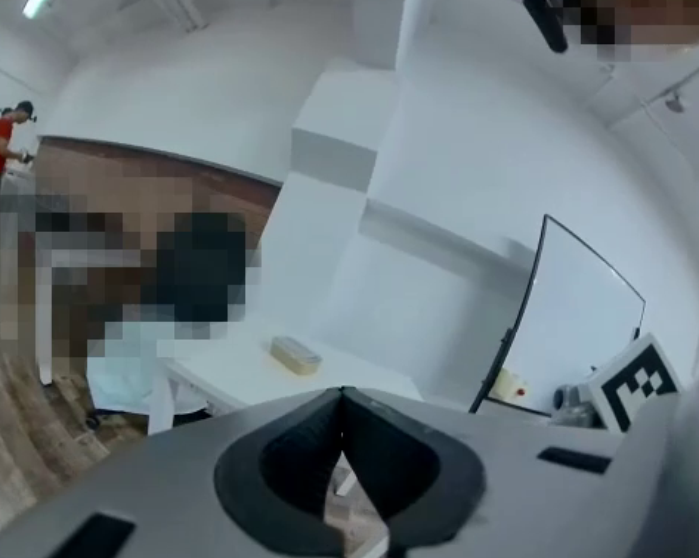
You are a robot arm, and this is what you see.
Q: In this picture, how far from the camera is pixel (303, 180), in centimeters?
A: 101.6
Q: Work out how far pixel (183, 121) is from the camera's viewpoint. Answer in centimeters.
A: 111.3
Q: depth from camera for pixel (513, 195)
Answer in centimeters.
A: 102.6
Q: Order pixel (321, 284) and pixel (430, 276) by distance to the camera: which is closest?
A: pixel (321, 284)
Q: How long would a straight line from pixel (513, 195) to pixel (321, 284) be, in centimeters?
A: 111.7
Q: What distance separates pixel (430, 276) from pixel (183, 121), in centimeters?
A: 188.8
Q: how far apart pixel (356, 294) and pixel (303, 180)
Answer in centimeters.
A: 63.5
